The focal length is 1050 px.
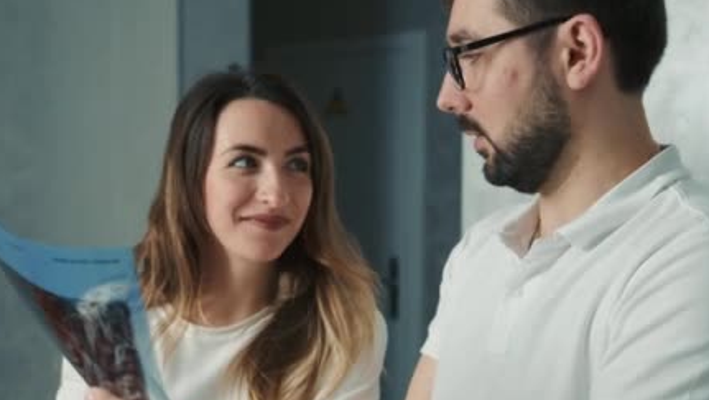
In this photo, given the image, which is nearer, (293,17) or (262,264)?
(262,264)

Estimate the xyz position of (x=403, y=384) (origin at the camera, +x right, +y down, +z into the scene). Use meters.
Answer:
(0.22, 0.81, 4.63)

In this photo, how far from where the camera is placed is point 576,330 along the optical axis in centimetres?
115

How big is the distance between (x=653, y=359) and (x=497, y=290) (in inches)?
12.9

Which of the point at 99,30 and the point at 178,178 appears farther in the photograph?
the point at 99,30

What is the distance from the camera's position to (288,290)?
1.92 m

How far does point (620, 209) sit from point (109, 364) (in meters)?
0.59

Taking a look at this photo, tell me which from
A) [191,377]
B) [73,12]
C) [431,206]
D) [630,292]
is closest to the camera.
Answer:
[630,292]

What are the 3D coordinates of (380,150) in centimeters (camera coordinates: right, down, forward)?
(12, -22, 474)

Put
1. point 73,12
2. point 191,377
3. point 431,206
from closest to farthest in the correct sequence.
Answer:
point 191,377
point 73,12
point 431,206

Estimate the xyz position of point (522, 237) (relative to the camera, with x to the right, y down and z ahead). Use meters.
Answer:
(0.22, 0.05, 1.37)

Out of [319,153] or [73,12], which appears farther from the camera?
[73,12]

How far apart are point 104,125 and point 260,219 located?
5.35ft

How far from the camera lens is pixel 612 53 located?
1.23 m

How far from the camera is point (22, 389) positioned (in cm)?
316

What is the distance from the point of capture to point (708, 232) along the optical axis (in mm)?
1056

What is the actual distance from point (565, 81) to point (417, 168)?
335 cm

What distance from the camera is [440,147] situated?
4507 mm

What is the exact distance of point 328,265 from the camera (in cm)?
195

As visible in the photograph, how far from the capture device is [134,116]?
338 centimetres

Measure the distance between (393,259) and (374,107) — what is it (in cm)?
70

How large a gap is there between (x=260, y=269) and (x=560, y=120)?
2.70ft

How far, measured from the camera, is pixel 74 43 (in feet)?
10.7
